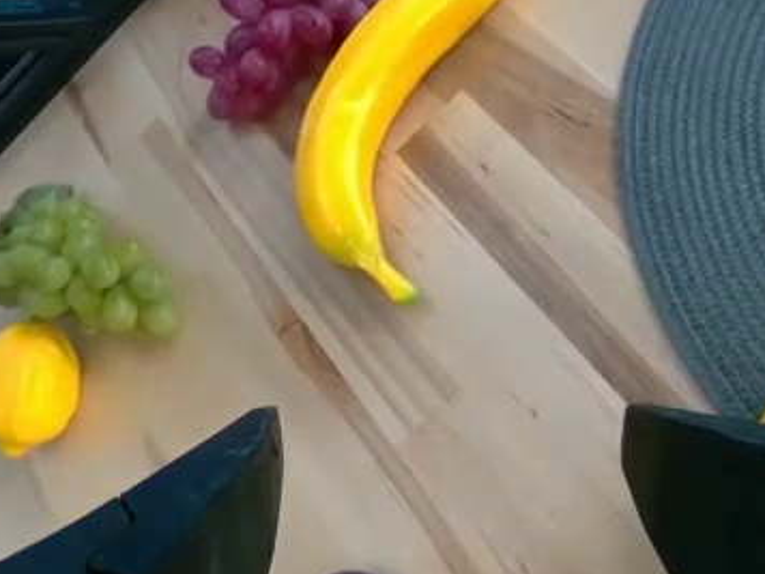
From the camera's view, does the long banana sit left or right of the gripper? left
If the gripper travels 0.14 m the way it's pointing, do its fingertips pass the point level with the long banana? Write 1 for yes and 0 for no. 0
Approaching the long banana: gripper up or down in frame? up
